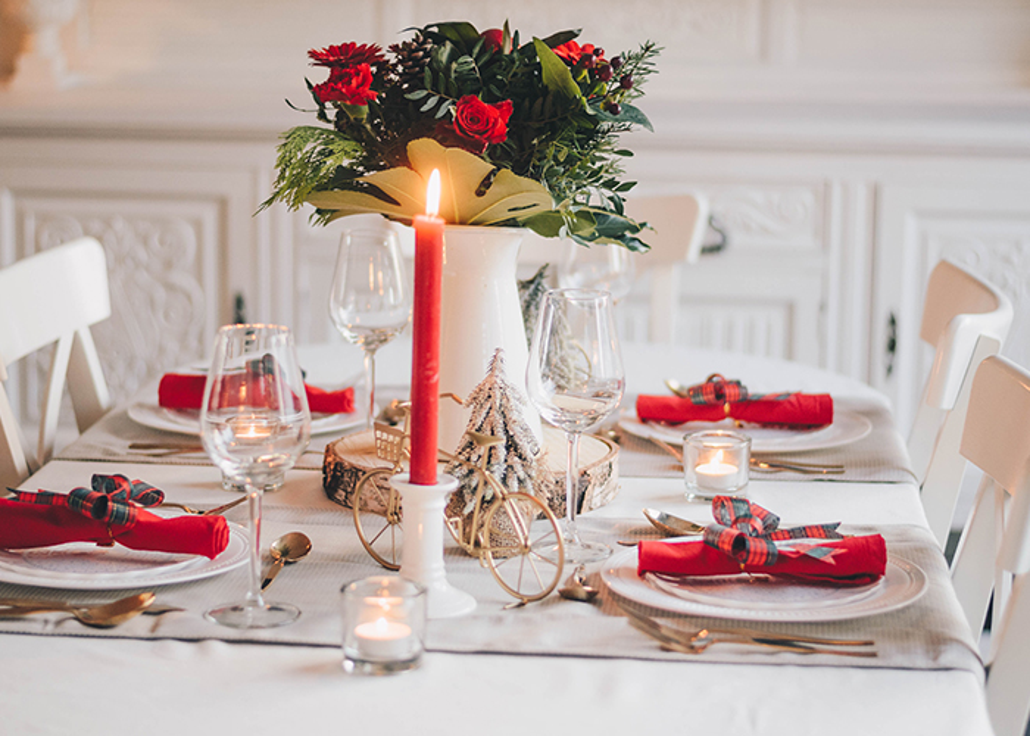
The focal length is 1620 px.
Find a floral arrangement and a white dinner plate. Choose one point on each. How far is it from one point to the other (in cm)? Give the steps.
Floral arrangement: pixel (473, 131), depth: about 152.5 cm
White dinner plate: pixel (765, 593), depth: about 137.1 cm
Gap in the image plane: about 48.3 cm
Depth gap = 152.5 - 137.1 = 15.4 cm
Distance = sqrt(gap in the image plane^2 + depth gap^2) = sqrt(48.3^2 + 15.4^2) = 50.7 cm
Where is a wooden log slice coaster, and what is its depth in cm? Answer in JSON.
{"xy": [549, 486], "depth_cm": 158.9}
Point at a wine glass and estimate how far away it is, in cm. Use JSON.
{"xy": [253, 439], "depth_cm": 128.7}
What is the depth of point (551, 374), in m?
1.418
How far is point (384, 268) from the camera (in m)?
1.870
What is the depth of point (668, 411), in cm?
200.0
